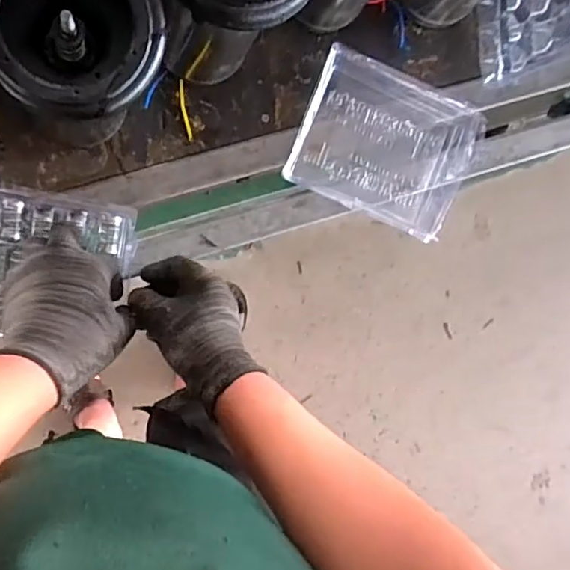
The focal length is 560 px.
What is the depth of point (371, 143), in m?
0.565
